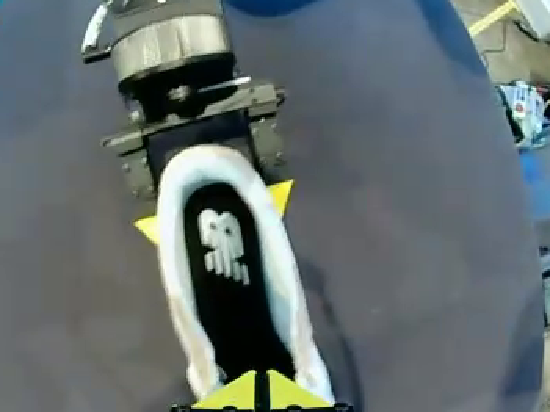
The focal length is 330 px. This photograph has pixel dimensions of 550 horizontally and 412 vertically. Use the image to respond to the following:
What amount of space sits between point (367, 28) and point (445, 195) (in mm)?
205

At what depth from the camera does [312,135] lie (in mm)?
306

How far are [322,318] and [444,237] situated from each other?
0.488 feet

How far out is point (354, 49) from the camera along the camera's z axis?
0.326 metres

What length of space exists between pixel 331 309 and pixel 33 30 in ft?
1.610

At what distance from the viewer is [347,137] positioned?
0.309 meters

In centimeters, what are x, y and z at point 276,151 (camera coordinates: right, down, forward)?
(0.1, -4.0, 23.7)

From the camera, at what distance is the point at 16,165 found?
0.906ft

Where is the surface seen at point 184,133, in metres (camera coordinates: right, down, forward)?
(-0.083, -0.068, 0.295)

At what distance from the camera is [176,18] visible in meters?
0.158

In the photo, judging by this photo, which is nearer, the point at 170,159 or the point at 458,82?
the point at 170,159

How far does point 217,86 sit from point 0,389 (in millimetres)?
391

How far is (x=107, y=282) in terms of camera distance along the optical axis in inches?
10.57

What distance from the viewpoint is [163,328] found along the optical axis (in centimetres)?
26.7

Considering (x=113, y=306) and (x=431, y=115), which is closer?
(x=113, y=306)

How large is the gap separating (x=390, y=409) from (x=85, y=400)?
12.19 inches

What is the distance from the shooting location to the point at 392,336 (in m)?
0.284

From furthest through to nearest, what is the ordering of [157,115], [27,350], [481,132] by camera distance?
1. [481,132]
2. [27,350]
3. [157,115]

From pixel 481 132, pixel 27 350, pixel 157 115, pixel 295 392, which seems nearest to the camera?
pixel 295 392

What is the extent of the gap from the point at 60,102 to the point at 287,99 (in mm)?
241

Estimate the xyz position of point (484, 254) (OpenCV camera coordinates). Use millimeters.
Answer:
(228, 46, 305)

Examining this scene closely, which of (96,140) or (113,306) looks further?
(96,140)

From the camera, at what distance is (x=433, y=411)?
0.901 feet
